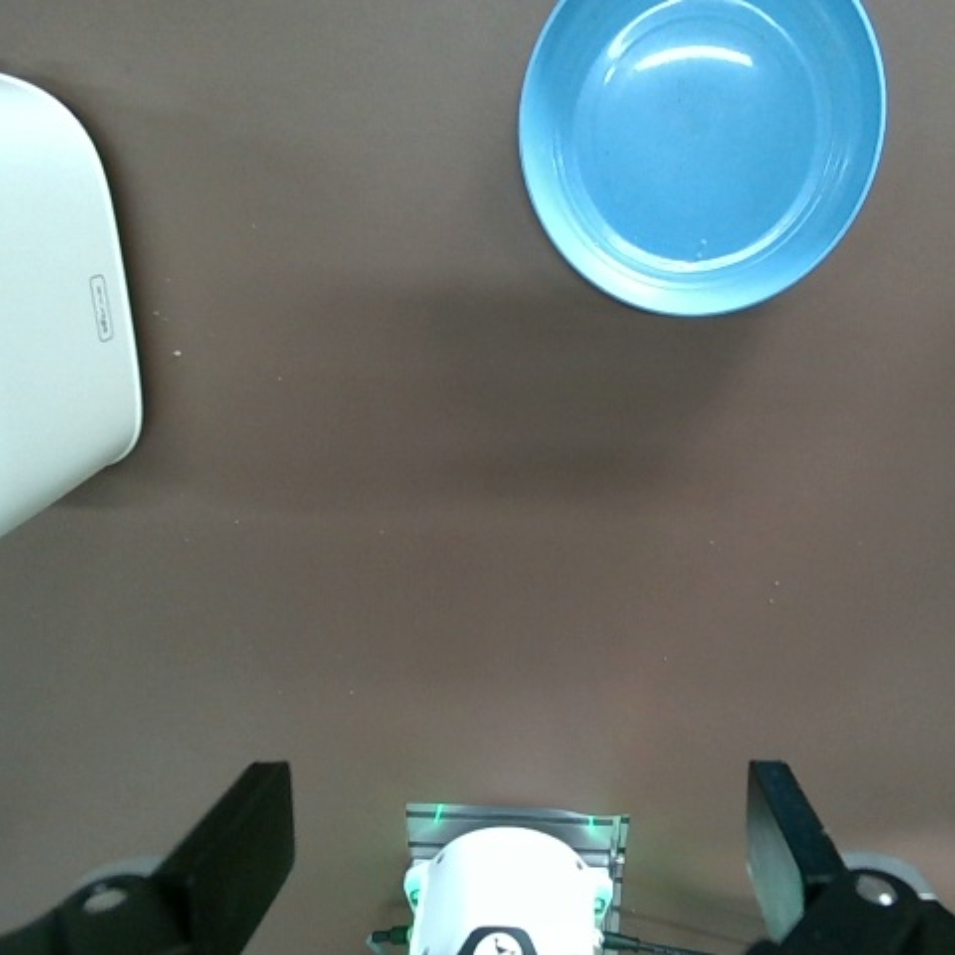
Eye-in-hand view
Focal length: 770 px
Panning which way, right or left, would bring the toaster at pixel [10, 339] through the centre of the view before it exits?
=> left
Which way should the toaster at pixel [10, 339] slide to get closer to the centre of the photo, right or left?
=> right
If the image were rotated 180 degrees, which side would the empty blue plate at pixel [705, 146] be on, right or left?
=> left
